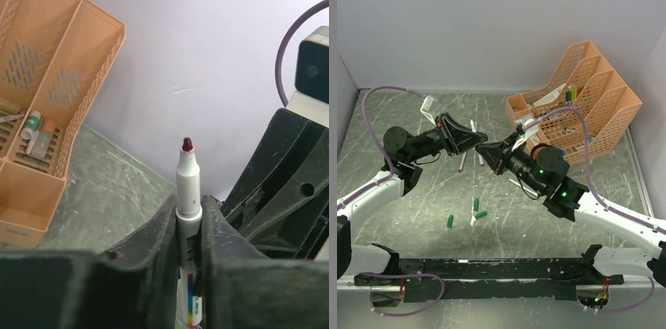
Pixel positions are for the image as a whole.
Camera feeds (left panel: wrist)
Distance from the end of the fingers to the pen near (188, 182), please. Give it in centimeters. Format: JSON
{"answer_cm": 5.3}
